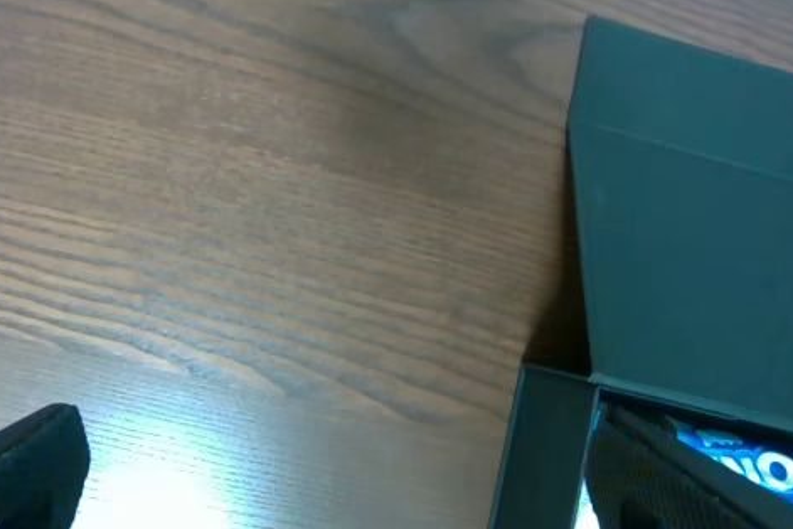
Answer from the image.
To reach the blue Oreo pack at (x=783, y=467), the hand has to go right.
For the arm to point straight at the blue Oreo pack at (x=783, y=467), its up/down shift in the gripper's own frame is 18.1 cm down.
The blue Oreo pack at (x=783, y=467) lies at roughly 31.1 cm from the camera.
